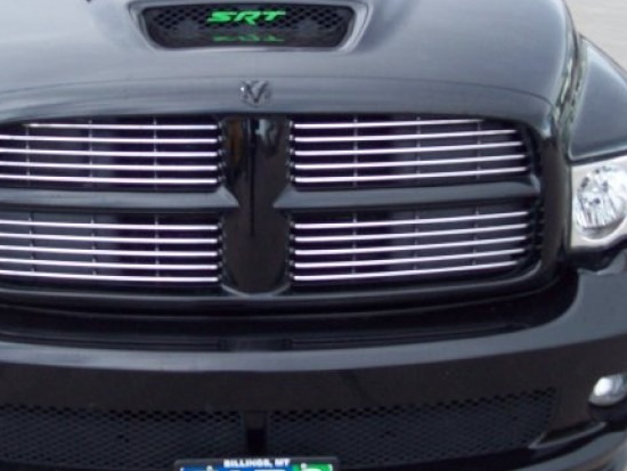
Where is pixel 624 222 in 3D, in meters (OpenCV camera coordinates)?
(0.67, -0.03, 2.78)

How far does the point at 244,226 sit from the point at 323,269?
189 millimetres

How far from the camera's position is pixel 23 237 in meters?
2.51

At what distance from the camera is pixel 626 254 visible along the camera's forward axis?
9.10 ft

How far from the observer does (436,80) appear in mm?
2570

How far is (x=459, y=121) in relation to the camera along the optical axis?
8.35ft

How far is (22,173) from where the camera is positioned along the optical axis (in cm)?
249

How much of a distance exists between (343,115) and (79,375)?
0.72 m

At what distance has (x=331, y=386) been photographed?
2.44 m

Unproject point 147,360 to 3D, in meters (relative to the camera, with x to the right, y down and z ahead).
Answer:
(-0.32, 0.24, 2.41)

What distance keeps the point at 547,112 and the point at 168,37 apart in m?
0.82

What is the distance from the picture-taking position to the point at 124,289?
8.32ft

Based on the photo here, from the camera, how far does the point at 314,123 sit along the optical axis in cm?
248

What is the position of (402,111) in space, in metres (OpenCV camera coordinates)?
(0.18, -0.25, 2.50)

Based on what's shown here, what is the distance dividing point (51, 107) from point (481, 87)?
0.87 meters

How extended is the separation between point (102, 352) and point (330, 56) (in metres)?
0.76

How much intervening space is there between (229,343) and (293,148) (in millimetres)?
401

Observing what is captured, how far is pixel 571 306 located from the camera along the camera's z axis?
2.62 meters
